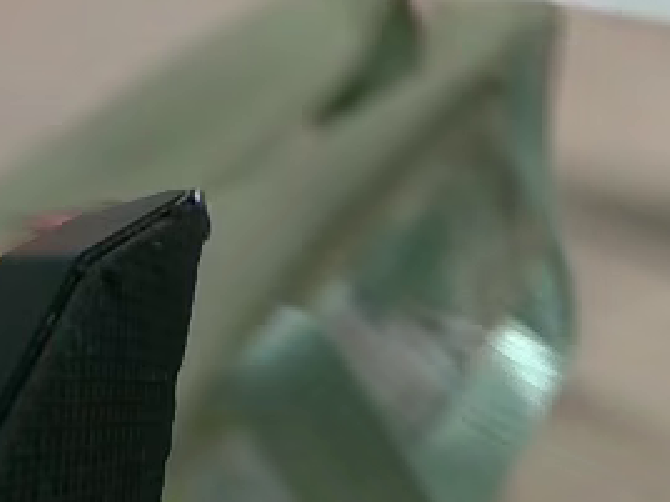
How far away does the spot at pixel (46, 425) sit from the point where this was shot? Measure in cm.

7.0 cm

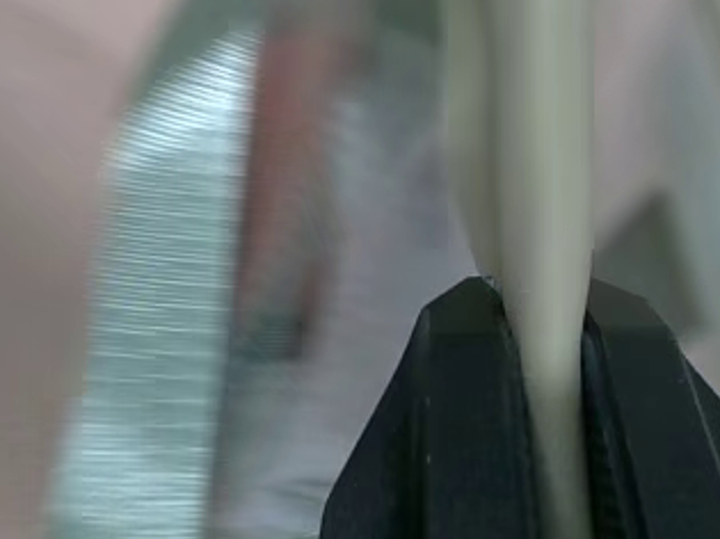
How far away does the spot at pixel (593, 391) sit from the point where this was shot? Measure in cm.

7.1 cm

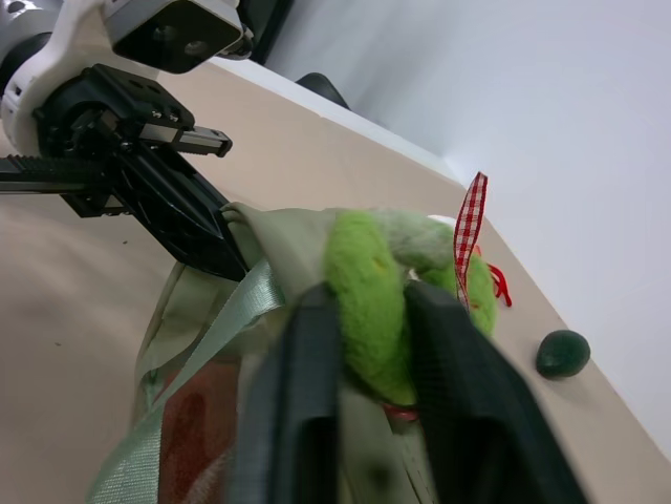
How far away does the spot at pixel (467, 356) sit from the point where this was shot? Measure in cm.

7.0 cm

